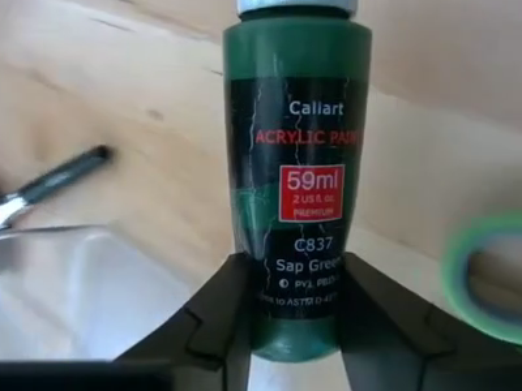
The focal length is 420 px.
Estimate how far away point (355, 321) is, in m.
0.086
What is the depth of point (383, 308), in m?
0.074
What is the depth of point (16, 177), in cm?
25.9
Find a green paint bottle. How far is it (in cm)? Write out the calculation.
Location: (298, 192)
Opposite edges: (230, 159), (359, 159)
Size in pixels = 359 - 230 = 129 px
True size ≈ 2.8 cm
Distance = focal length * true size / size in pixels = 420 * 2.8 / 129 = 9.1 cm
